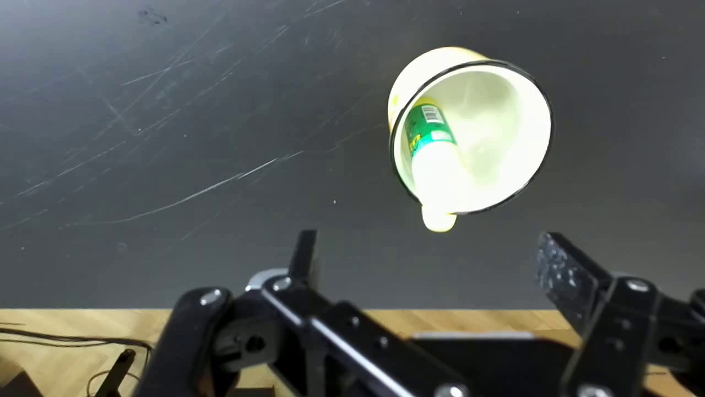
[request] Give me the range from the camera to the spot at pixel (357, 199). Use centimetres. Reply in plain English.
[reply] Close to 35.6 cm.
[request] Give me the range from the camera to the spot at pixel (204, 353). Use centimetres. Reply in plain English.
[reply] Close to 8.7 cm.
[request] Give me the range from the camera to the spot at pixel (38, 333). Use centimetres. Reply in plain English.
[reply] Close to 149.6 cm.
